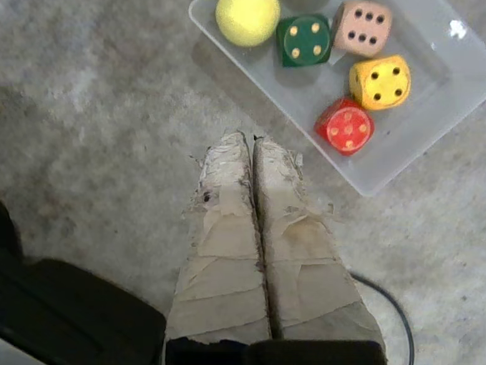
**Question:** If the wrist turned the camera away from the beige die at (361, 23), would it be turning left or right?
**Answer:** left

**Question:** Would the beige die at (361, 23) survive a crop that discards the left half of the image?
**Answer:** yes

